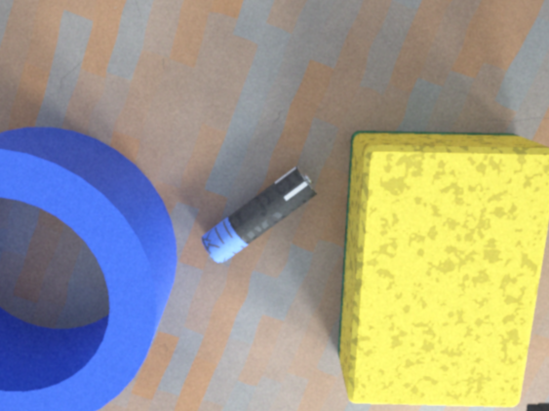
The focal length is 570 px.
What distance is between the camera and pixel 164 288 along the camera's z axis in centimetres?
21.6

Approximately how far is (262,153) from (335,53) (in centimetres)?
4.9

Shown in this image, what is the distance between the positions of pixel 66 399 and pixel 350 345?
0.11 meters

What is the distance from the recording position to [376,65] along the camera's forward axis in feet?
0.74

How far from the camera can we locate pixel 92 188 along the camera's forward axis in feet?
0.62

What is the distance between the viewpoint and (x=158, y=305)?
205 mm

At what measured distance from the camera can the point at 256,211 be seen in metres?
0.23

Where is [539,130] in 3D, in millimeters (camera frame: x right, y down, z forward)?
(107, -30, 234)

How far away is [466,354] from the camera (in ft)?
0.73

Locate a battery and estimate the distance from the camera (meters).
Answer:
(258, 215), 0.227 meters

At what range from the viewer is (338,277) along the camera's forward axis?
0.25m

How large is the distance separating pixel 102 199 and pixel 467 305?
0.14 meters

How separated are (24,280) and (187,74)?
0.12m

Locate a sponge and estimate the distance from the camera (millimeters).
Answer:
(442, 265), 211 millimeters

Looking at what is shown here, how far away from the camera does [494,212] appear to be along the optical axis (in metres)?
0.20

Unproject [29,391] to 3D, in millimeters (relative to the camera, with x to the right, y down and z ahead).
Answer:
(-91, 69, 210)
